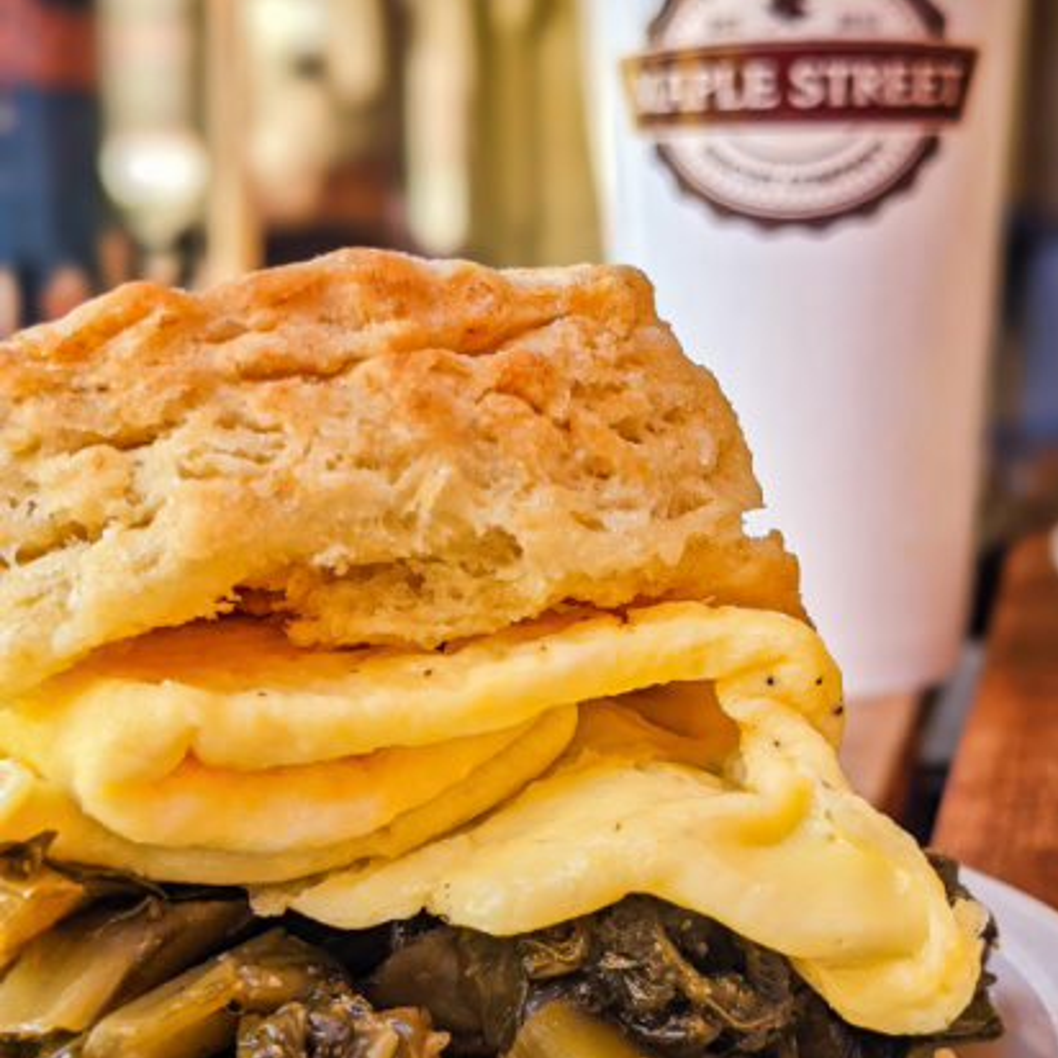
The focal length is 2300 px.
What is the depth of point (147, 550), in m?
0.262
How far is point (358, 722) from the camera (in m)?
0.263
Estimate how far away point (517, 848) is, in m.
0.268
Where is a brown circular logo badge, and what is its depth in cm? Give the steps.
Pixel: (797, 80)
Endpoints: (627, 93), (971, 68)
Size in pixels = sqrt((971 - 627)^2 + (93 - 68)^2) = 345 px
Physical size: about 6.2 cm
Depth = focal length * physical size / size in pixels = 2300 * 6.2 / 345 = 41.3 cm
